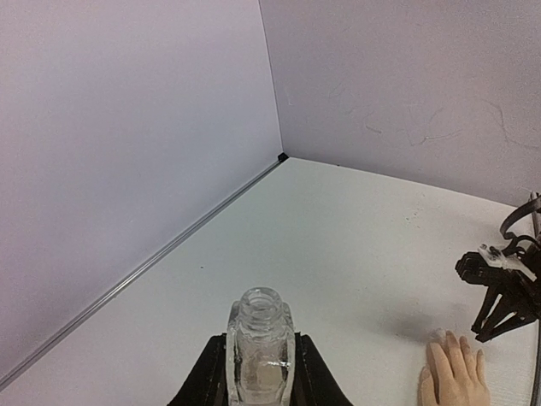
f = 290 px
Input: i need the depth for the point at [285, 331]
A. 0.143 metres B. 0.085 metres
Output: B
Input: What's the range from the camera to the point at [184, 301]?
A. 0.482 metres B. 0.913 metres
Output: A
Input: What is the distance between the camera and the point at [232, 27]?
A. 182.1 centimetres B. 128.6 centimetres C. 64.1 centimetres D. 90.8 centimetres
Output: C
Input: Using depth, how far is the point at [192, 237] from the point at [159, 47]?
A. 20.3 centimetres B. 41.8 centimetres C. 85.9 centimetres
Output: B
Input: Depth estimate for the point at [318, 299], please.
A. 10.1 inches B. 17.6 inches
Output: B
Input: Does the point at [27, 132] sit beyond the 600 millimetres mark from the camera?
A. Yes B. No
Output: B
